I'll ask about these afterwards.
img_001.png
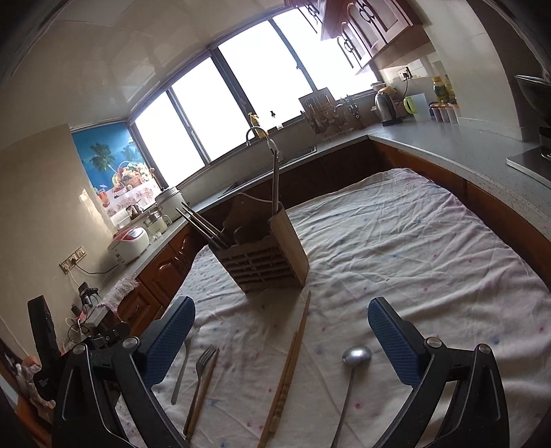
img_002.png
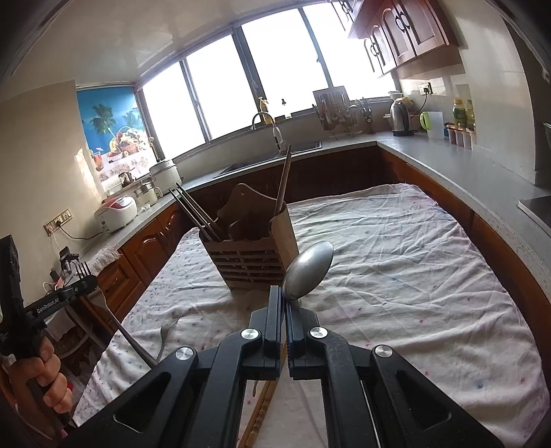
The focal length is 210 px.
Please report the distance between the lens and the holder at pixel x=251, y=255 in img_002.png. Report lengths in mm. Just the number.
333
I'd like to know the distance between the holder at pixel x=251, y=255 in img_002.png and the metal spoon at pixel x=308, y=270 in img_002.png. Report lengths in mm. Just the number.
233
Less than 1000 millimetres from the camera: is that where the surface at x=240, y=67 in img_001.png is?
no
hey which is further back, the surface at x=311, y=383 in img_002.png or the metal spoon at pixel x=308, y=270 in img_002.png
surface at x=311, y=383 in img_002.png
